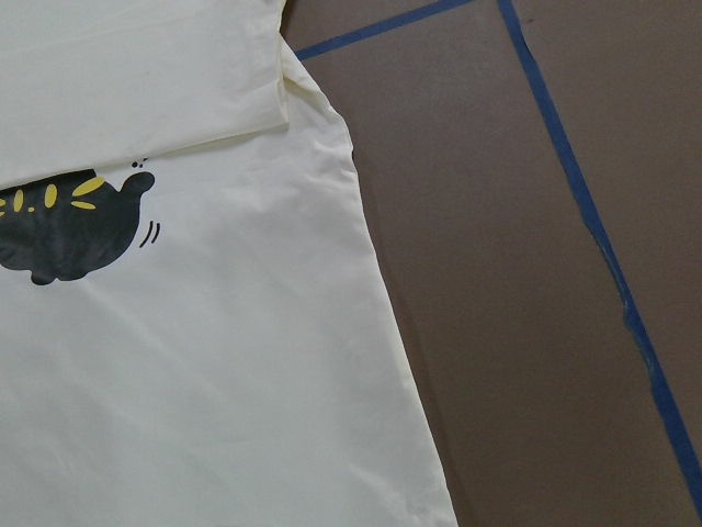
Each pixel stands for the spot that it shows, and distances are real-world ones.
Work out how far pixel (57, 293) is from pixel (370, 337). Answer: 0.237 m
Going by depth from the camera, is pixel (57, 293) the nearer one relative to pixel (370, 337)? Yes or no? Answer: No
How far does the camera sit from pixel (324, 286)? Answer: 0.334 m
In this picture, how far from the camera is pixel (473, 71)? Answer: 0.357 m
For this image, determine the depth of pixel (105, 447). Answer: 0.334 m
